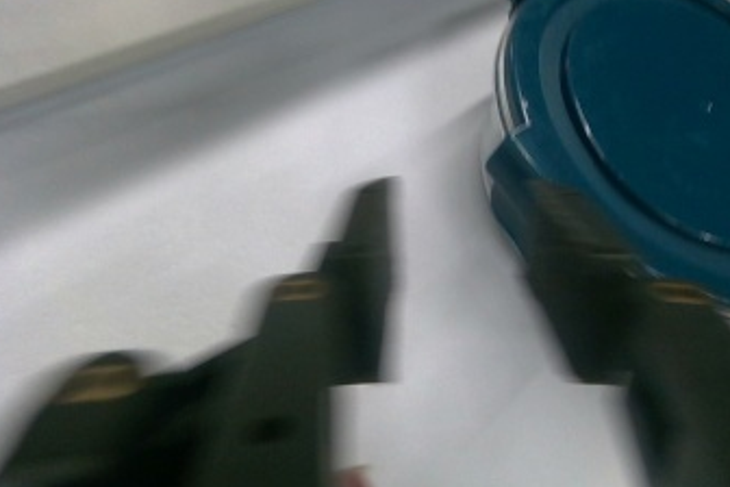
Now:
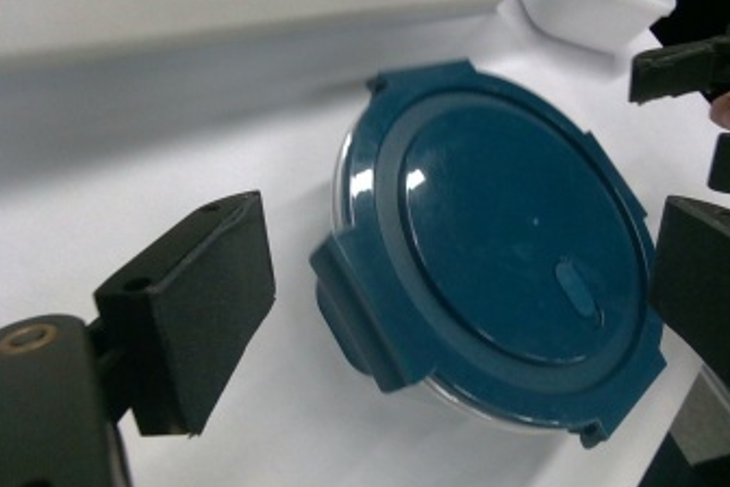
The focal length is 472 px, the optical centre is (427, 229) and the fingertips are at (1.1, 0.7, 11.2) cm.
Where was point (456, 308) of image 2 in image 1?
[642, 200]
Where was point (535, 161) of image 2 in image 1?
[698, 47]
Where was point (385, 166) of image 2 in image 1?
[546, 66]
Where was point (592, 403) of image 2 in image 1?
out of view
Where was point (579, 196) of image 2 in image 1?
out of view
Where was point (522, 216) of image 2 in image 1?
[694, 103]
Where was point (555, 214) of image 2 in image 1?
[729, 98]
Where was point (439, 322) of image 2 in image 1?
[628, 214]
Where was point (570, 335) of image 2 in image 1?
out of view
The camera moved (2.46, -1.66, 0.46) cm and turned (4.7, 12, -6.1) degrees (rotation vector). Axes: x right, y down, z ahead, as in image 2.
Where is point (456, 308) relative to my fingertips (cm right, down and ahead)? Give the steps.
Same point in image 1: (642, 200)
Lens distortion: small
With the camera's turn undone = (642, 200) rotated by (-4.7, -12, 6.1) degrees = (531, 256)
Disparity in x = 531 − 456 = 75 px
Pixels from centre = 531 − 427 = 104 px
Depth = (focal length × move right − pixels from centre × move ahead) / disparity = (472 × 2.46 − 104 × 0.46) / 75 = (1161.12 − 47.84) / 75 = 1113.28 / 75 = 14.8 cm
Right of the camera = (x − centre x) × depth / focal length = (456 − 427) × 14.8 / 472 = 0.9 cm
Down from the camera = (y − centre y) × depth / focal length = (308 − 229) × 14.8 / 472 = 2.5 cm
Offset = (right, down, depth) − fingertips = (0.9, 2.5, 14.8) − (1.1, 0.7, 11.2) = (-0.2, 1.8, 3.6) cm
Between the fingers? no
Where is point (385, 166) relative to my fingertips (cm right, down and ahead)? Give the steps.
Same point in image 1: (546, 66)
Lens distortion: small
With the camera's turn undone = (546, 66) rotated by (-4.7, -12, 6.1) degrees = (457, 120)
Disparity in x = 457 − 385 = 72 px
Pixels from centre = 457 − 427 = 30 px
Depth = (focal length × move right − pixels from centre × move ahead) / disparity = (472 × 2.46 − 30 × 0.46) / 72 = (1161.12 − 13.8) / 72 = 1147.32 / 72 = 15.9 cm
Right of the camera = (x − centre x) × depth / focal length = (385 − 427) × 15.9 / 472 = -1.4 cm
Down from the camera = (y − centre y) × depth / focal length = (166 − 229) × 15.9 / 472 = -2.1 cm
Offset = (right, down, depth) − fingertips = (-1.4, -2.1, 15.9) − (1.1, 0.7, 11.2) = (-2.5, -2.8, 4.7) cm
Between the fingers? no
